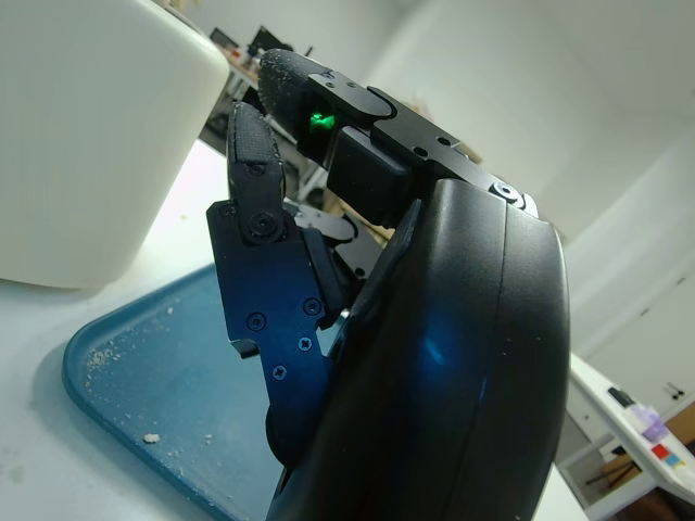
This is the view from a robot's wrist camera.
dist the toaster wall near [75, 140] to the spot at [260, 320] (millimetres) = 122
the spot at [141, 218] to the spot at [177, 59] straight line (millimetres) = 79
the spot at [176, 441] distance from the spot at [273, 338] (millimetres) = 108
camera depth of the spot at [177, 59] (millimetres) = 129
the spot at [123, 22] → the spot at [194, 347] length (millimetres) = 153
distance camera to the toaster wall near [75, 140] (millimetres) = 130
